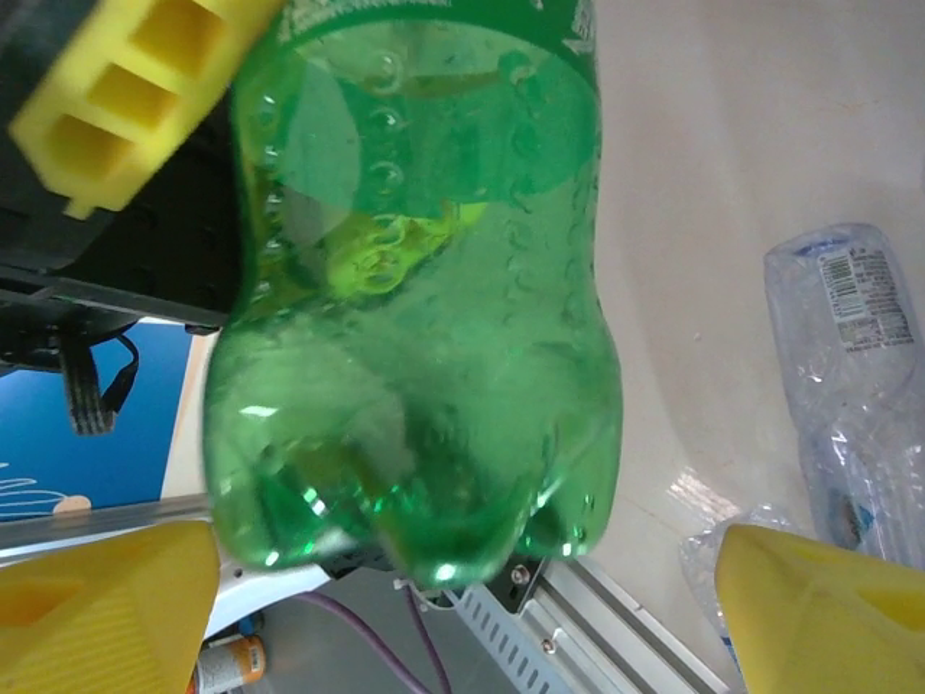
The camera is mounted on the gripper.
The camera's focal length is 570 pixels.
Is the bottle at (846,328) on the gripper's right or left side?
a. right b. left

a.

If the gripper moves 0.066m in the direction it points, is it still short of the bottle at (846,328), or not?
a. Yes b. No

a.

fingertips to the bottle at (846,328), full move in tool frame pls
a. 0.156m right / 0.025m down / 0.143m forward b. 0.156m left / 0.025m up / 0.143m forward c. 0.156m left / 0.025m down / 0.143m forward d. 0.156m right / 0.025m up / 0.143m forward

a.

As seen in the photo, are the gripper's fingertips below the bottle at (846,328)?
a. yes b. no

a.

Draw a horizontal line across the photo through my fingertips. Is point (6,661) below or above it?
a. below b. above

a.

